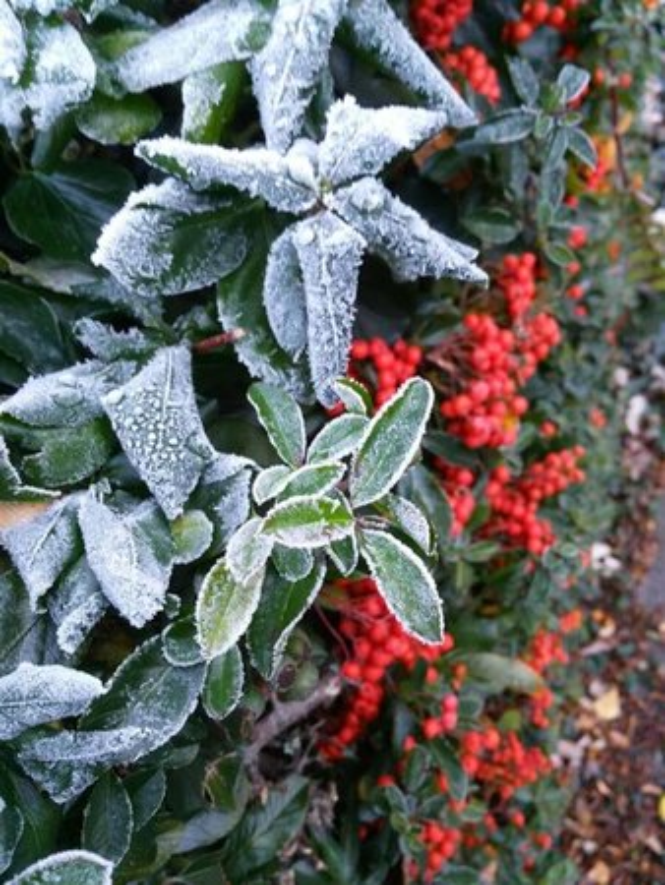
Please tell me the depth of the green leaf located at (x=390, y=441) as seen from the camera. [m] It's 0.378 m away.
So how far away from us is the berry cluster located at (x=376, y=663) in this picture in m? It's 0.525 m away.
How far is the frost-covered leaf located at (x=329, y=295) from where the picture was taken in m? About 0.394 m.
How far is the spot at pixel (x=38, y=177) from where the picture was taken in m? Maybe 0.441 m.
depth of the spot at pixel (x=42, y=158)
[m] 0.428 m from the camera.
